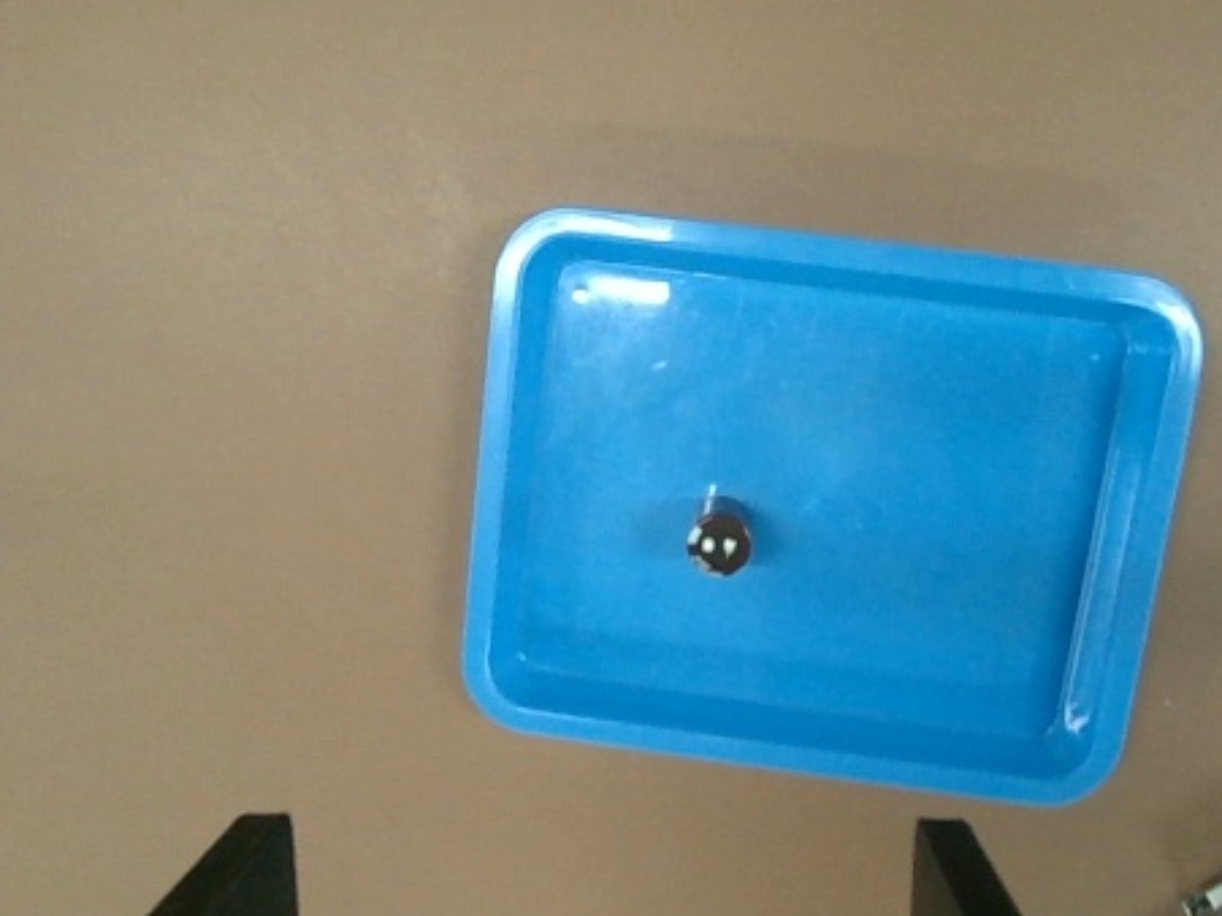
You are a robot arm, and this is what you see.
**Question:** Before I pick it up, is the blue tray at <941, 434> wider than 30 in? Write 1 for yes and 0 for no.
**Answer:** 0

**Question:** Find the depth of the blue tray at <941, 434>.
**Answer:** roughly 52.8 cm

